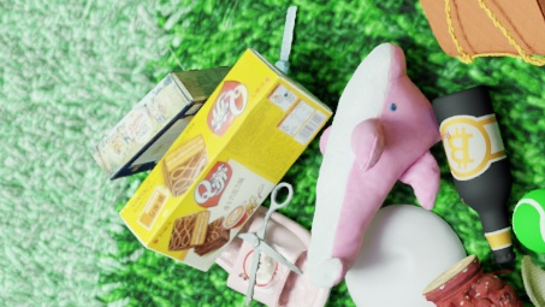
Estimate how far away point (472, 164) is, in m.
1.110
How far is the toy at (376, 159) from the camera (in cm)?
115.7
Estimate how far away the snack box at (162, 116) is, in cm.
122.4
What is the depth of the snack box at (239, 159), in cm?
118.8
